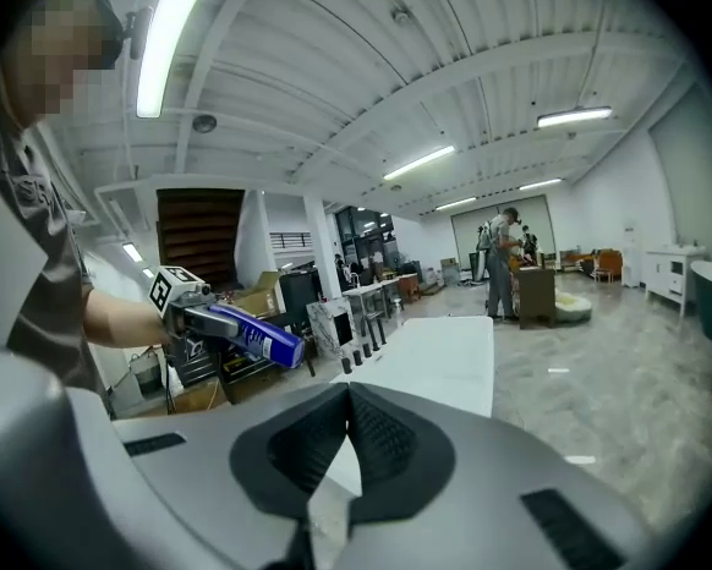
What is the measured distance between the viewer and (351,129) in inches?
72.33

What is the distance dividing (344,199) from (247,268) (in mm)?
2333

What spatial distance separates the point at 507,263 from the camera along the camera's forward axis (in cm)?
219.3

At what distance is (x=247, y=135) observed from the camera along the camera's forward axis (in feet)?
5.092

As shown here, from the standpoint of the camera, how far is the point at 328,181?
3130 millimetres

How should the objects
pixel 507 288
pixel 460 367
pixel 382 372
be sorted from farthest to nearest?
pixel 507 288
pixel 460 367
pixel 382 372

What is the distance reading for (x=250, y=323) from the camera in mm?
228

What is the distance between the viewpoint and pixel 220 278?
124.49 inches

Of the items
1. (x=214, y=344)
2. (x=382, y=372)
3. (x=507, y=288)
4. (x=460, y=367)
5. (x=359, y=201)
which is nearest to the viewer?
(x=214, y=344)

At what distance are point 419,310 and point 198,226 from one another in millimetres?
4542

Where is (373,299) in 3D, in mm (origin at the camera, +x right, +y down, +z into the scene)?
(393, 310, 4053)

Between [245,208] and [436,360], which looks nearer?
[436,360]

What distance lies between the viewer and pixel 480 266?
2.438 m

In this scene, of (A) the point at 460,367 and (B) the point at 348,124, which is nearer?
(A) the point at 460,367

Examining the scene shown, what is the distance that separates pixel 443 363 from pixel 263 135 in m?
2.992

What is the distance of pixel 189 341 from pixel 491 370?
104.0 cm

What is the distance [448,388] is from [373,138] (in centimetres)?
301.6

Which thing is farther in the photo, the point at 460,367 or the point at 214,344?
the point at 460,367

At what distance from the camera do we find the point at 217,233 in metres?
2.655

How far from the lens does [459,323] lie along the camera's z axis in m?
1.426

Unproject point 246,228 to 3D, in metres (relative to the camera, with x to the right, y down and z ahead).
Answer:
(-1.853, -0.987, 2.791)

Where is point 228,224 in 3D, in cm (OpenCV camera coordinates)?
(-211.6, -103.3, 262.2)

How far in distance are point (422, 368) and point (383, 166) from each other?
3.253 m
